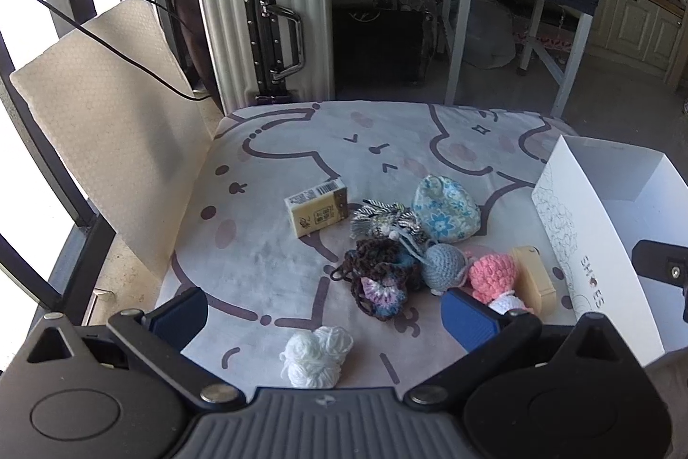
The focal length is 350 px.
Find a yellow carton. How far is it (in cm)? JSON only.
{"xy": [318, 211], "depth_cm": 42.9}
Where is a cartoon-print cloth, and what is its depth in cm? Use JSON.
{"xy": [278, 166], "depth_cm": 54.1}
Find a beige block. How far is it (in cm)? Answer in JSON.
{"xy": [534, 280], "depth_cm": 33.9}
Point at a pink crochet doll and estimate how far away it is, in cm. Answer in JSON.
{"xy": [496, 280], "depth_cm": 33.7}
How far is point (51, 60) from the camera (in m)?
0.267
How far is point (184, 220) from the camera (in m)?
0.488
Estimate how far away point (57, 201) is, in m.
0.369
